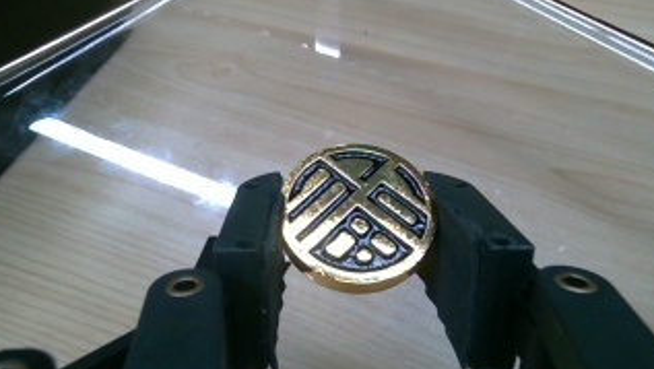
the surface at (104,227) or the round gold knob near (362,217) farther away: the surface at (104,227)
